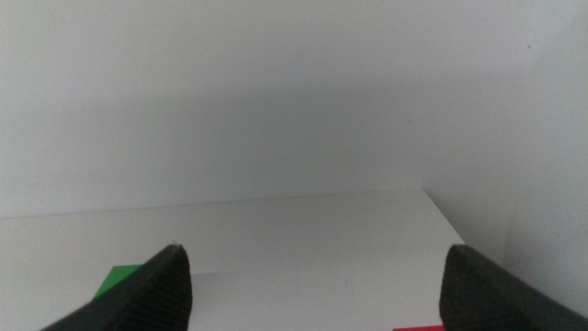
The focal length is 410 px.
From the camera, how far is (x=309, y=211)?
61.0cm

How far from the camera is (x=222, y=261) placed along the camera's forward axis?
0.49 m

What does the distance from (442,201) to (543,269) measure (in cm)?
17.1

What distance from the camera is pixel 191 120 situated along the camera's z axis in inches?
23.99

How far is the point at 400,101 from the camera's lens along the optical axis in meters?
0.62

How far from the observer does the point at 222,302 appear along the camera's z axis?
0.42m

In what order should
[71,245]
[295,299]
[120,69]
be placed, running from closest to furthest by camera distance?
[295,299], [71,245], [120,69]

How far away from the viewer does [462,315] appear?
0.11 m

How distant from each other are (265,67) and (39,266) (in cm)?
37.9

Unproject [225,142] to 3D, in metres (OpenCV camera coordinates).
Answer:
(-0.104, -0.034, 0.628)

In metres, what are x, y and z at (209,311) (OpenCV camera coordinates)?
(-0.084, 0.145, 0.412)

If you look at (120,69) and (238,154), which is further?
(238,154)

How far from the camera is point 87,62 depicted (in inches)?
22.40

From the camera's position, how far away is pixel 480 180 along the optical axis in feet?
2.23

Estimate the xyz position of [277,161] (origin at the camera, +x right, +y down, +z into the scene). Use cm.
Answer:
(-2.7, -0.5, 64.9)

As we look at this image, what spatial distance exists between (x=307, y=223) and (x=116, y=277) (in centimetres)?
24.6

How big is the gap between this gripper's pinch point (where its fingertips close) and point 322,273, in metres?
0.36

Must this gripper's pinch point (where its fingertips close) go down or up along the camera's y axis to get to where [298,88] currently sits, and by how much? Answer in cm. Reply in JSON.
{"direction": "up", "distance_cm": 14.3}

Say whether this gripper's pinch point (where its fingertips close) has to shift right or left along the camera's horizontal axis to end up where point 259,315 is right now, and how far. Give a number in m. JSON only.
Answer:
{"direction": "left", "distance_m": 0.040}

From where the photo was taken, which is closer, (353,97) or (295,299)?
(295,299)

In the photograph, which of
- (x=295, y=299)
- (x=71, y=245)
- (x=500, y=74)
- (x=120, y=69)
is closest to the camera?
(x=295, y=299)

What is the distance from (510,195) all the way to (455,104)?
0.632 feet

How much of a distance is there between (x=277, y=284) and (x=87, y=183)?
363 mm

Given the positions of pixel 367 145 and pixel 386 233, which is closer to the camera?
pixel 386 233

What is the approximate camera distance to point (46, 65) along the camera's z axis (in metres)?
0.57

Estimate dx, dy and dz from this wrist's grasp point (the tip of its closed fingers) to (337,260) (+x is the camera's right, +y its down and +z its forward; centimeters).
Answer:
(4.5, 8.2, 37.2)

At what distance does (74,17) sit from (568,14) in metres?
0.64
